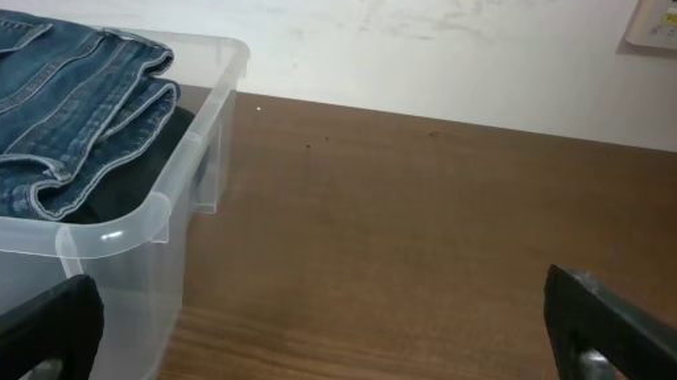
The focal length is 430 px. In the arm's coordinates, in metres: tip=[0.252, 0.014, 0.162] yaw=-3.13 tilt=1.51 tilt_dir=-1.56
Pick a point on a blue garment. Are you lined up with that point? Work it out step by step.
Blue garment: at (32, 102)
Spot straight below the gripper: below the picture
Gap right in the picture: about -0.177 m
Gap up in the picture: about 0.188 m
Picture right, in the arm's axes = (cos(yaw), sin(yaw)) = (cos(-3.13), sin(-3.13)) = (-1.000, -0.012)
Picture up, in the arm's axes = (-sin(yaw), cos(yaw)) = (0.012, -1.000)
Move = gap right * picture right + gap up * picture up = -0.177 * (-1.000, -0.012) + 0.188 * (0.012, -1.000) = (0.179, -0.186) m
New position = tip + move = (0.252, 0.014) + (0.179, -0.186) = (0.431, -0.172) m
Distance to move = sqrt(0.179^2 + (-0.186)^2) = 0.258 m
Lined up (within 0.02 m)? 0.258 >= 0.02, so no
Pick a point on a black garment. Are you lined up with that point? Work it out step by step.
Black garment: at (116, 197)
Spot straight below the gripper: below the picture
Gap right in the picture: about -0.104 m
Gap up in the picture: about 0.138 m
Picture right, in the arm's axes = (cos(yaw), sin(yaw)) = (cos(-3.13), sin(-3.13)) = (-1.000, -0.012)
Picture up, in the arm's axes = (-sin(yaw), cos(yaw)) = (0.012, -1.000)
Move = gap right * picture right + gap up * picture up = -0.104 * (-1.000, -0.012) + 0.138 * (0.012, -1.000) = (0.106, -0.137) m
New position = tip + move = (0.252, 0.014) + (0.106, -0.137) = (0.358, -0.123) m
Distance to move = sqrt(0.106^2 + (-0.137)^2) = 0.173 m
Lined up (within 0.02 m)? 0.173 >= 0.02, so no
